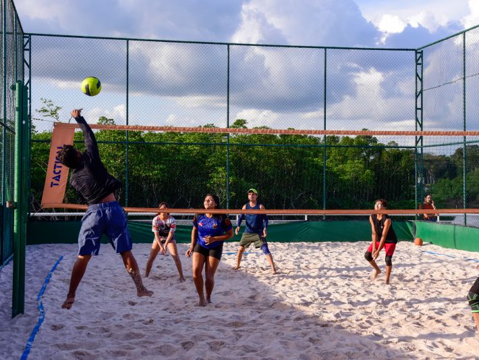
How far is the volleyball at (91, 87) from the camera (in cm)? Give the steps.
Edge pixels: (80, 86), (101, 86)
Real span ≈ 23.1 cm
Span in the image = 101 − 80 = 21 px
Focal length ≈ 560 px
Distance from the camera = focal length × real span / span in the image = 560 × 23.1 / 21 = 616.0 cm
